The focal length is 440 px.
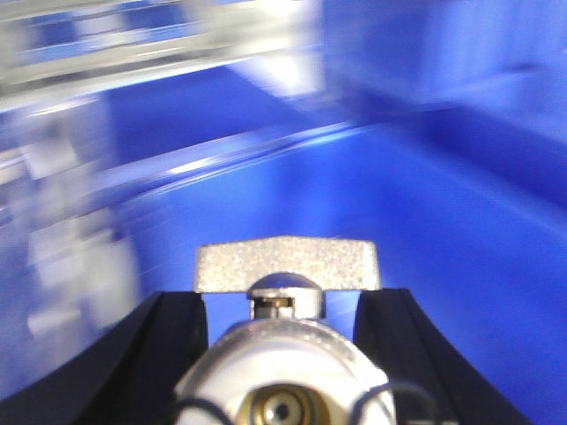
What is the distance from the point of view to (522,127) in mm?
526

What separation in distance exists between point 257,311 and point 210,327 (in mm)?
367

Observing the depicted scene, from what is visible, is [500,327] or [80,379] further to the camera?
[500,327]

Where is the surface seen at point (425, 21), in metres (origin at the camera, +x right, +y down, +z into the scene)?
(0.205, -0.230, 0.594)

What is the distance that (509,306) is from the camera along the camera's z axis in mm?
414

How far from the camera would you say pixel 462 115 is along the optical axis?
0.604m

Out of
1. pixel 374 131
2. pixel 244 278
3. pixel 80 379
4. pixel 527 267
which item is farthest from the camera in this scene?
pixel 374 131

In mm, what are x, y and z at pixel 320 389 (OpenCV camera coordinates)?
(9, 36, 81)

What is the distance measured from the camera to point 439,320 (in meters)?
0.464

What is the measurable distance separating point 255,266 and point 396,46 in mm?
619

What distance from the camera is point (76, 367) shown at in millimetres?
79

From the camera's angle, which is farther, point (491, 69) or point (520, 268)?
point (491, 69)

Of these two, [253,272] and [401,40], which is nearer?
[253,272]

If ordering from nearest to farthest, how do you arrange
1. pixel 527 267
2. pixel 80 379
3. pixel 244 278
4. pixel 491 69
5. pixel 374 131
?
pixel 80 379 < pixel 244 278 < pixel 527 267 < pixel 374 131 < pixel 491 69

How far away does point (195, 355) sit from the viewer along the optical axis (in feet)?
0.316

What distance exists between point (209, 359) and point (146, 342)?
1.4 cm

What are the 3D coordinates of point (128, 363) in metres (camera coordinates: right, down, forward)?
(-0.027, 0.032, 0.083)

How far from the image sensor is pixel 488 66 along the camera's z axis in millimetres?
681

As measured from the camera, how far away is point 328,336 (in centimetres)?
9.0

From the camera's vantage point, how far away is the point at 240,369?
8.4cm

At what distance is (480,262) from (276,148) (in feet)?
0.869

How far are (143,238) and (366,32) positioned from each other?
1.633 feet

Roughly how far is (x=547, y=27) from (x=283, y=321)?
79.7cm
